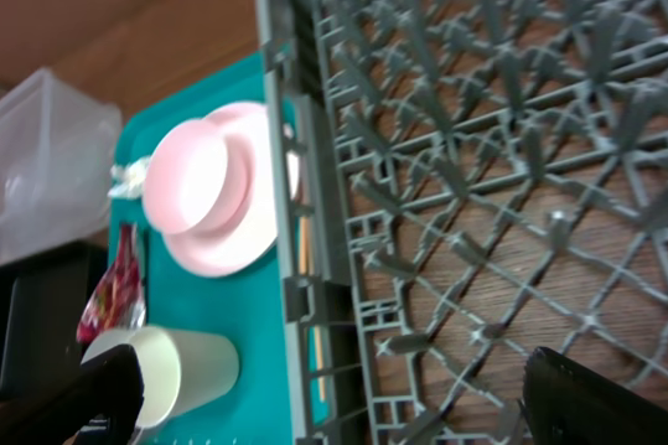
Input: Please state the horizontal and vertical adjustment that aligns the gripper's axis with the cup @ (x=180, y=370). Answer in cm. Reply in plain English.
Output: In the gripper frame, pointing the fingers straight at the cup @ (x=180, y=370) calls for a shift of 11.7 cm left and 16.2 cm down.
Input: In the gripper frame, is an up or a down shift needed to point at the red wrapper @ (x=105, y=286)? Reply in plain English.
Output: For pointing at the red wrapper @ (x=105, y=286), the required vertical shift in the gripper's own frame is down.
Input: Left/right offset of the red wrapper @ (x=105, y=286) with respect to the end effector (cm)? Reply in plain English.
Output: The arm's lateral step to align the jaws with the red wrapper @ (x=105, y=286) is 25.1 cm left.
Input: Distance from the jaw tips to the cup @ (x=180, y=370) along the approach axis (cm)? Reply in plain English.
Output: Moving straight along its axis, the tool tip reaches the level of the cup @ (x=180, y=370) after 16.0 cm.
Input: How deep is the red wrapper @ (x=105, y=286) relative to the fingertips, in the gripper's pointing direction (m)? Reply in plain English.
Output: The fingertips would come level with the red wrapper @ (x=105, y=286) after a forward move of 0.298 m.
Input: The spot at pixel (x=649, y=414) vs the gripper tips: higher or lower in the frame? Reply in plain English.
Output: In the frame, the spot at pixel (x=649, y=414) appears lower than the gripper tips.
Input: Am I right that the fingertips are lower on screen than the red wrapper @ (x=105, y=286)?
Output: Yes.
